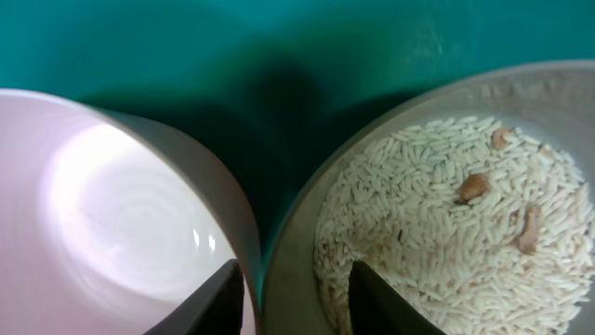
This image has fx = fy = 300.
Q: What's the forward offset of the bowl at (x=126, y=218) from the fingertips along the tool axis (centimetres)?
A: Estimated 2.9 cm.
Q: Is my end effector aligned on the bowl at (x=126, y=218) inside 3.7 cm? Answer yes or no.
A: no
